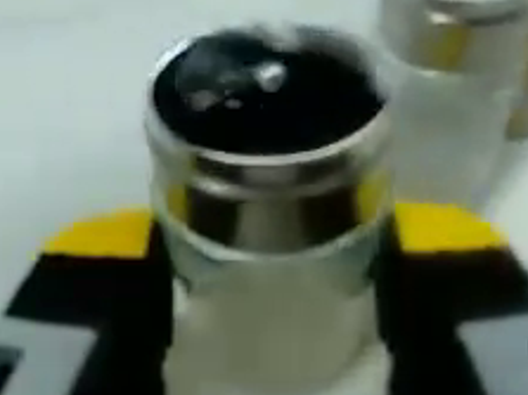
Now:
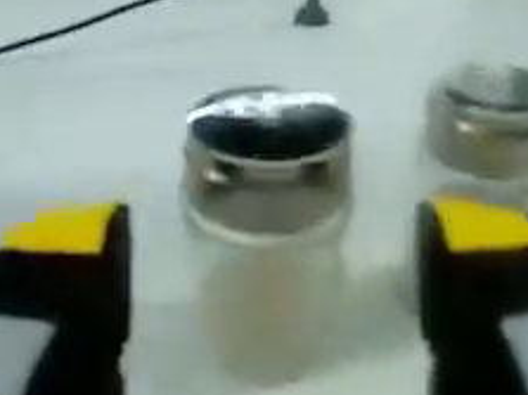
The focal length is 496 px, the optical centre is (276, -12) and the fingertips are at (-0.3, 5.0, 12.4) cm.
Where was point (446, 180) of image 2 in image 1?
[415, 81]
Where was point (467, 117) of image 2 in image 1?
[442, 5]
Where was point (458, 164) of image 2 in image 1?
[426, 62]
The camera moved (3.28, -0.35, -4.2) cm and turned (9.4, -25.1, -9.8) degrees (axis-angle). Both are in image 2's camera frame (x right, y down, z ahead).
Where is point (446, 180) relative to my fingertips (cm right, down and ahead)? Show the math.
In image 1: (415, 81)
Lens distortion: large, but it has little effect on this depth
Without the rotation = (415, 81) rotated by (-9.4, 25.1, 9.8) degrees = (686, 261)
Parallax in x = 686 - 446 = 240 px
Pixels from centre = 686 - 276 = 410 px
Depth = (focal length * move right - pixels from centre * move ahead) / parallax = (496 * 3.28 - 410 * (-4.2)) / 240 = (1626.88 - (-1722)) / 240 = 3348.88 / 240 = 14.0 cm
Right of the camera: about 5.3 cm
Down from the camera: about 6.0 cm
From the fingertips = (right, down, depth) - fingertips = (5.3, 6.0, 14.0) - (-0.3, 5.0, 12.4) = (5.6, 1.0, 1.6) cm
Between the fingers? no
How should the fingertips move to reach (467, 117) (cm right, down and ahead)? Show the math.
In image 1: (442, 5)
Lens distortion: large, but it has little effect on this depth
Without the rotation = (442, 5) rotated by (-9.4, 25.1, 9.8) degrees = (742, 168)
Parallax in x = 742 - 467 = 275 px
Pixels from centre = 742 - 276 = 466 px
Depth = (focal length * move right - pixels from centre * move ahead) / parallax = (496 * 3.28 - 466 * (-4.2)) / 275 = (1626.88 - (-1957.2)) / 275 = 3584.08 / 275 = 13.0 cm
Right of the camera: about 5.5 cm
Down from the camera: about 3.7 cm
From the fingertips = (right, down, depth) - fingertips = (5.5, 3.7, 13.0) - (-0.3, 5.0, 12.4) = (5.8, -1.3, 0.6) cm
Between the fingers? no
